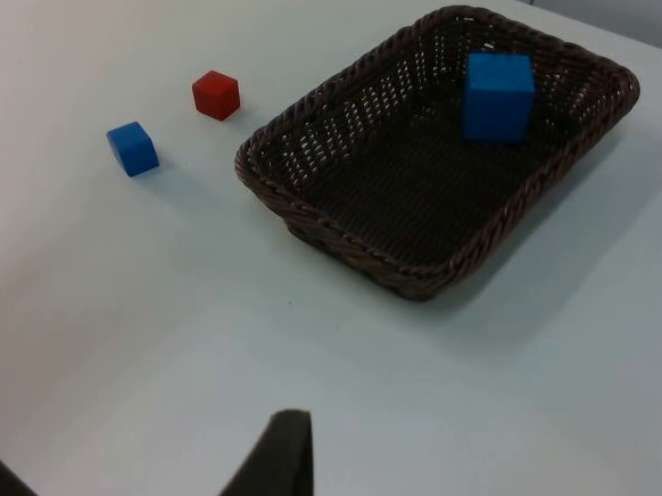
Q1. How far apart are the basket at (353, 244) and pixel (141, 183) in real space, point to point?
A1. 8.7 inches

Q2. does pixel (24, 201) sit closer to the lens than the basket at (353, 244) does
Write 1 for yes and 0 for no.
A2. 0

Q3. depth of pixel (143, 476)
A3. 16.0 inches

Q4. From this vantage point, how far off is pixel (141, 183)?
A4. 22.8 inches

